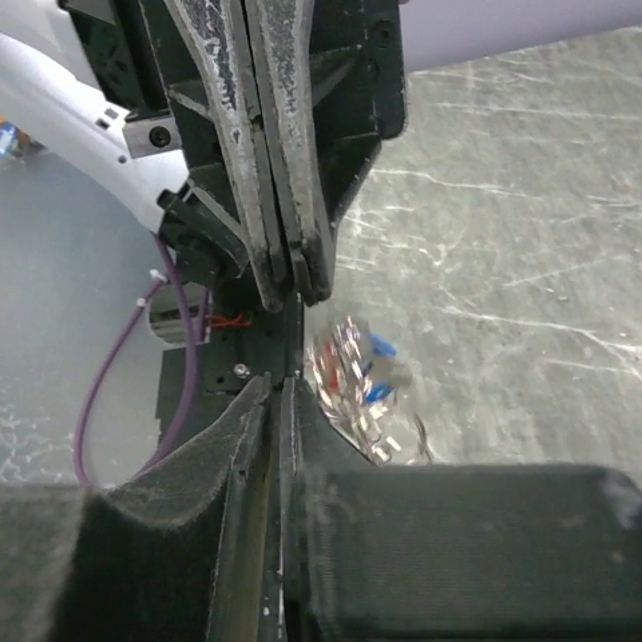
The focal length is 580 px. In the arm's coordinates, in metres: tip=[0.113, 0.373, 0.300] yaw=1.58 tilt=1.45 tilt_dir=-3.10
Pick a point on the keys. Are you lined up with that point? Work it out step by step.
Keys: at (351, 373)
Going straight down, the gripper lands at: (403, 578)
Error right in the image ~ -0.028 m
Error up in the image ~ 0.152 m
Image right, in the arm's axes = (cos(yaw), sin(yaw)) = (cos(1.58), sin(1.58)) = (-0.009, 1.000)
Image up, in the arm's axes = (-sin(yaw), cos(yaw)) = (-1.000, -0.009)
Move = error right * image right + error up * image up = -0.028 * (-0.009, 1.000) + 0.152 * (-1.000, -0.009) = (-0.152, -0.029) m
Target = tip + move = (0.113, 0.373) + (-0.152, -0.029) = (-0.039, 0.344) m
Distance to move = sqrt((-0.152)**2 + (-0.029)**2) = 0.155 m
Lined up (within 0.02 m)? 0.155 >= 0.02, so no
